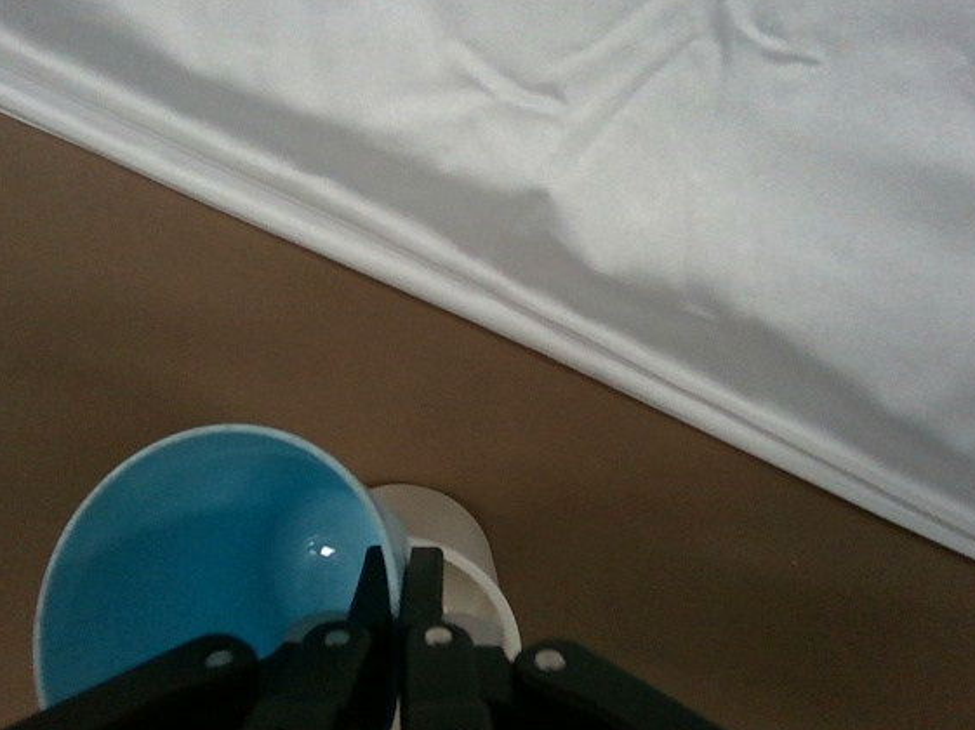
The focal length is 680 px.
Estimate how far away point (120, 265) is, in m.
0.311
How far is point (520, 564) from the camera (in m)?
0.322
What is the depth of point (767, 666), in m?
0.326
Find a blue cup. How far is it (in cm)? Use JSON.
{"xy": [235, 530], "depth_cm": 19.2}
